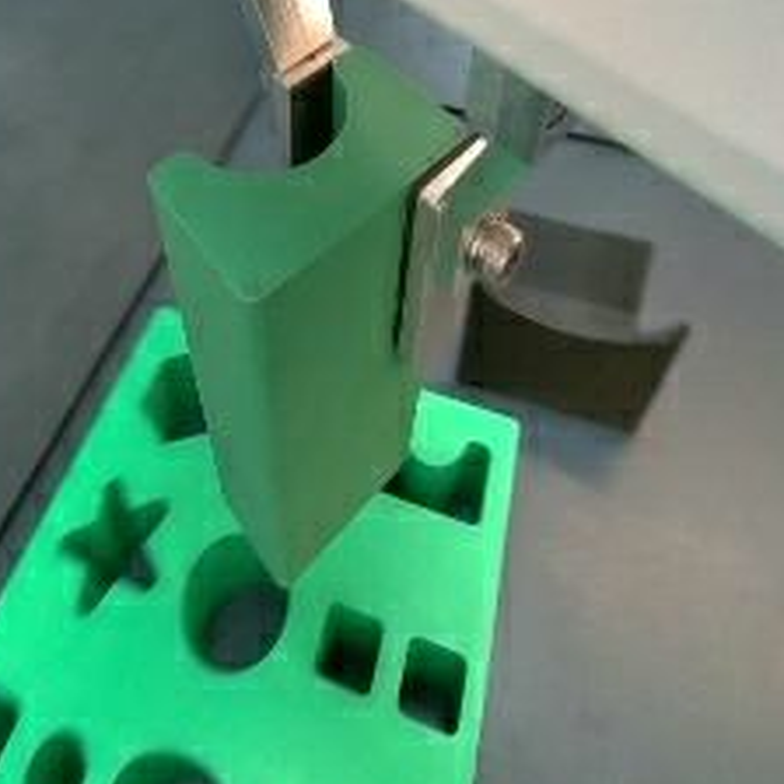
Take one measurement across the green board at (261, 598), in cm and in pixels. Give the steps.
Actual size ≈ 23.4 cm
Opposite edges: (19, 568), (491, 627)
Apparent size = √((491 − 19)² + (627 − 568)²) = 476 px
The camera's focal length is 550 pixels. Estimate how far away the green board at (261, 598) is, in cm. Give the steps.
Depth = focal length × actual size ÷ apparent size = 550 × 23.4 ÷ 476 = 27.0 cm
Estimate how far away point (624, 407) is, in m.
0.35
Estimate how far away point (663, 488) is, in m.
0.34
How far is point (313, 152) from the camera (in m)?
0.15
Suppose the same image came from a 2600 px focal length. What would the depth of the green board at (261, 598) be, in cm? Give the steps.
Depth = focal length × actual size ÷ apparent size = 2600 × 23.4 ÷ 476 = 127.8 cm
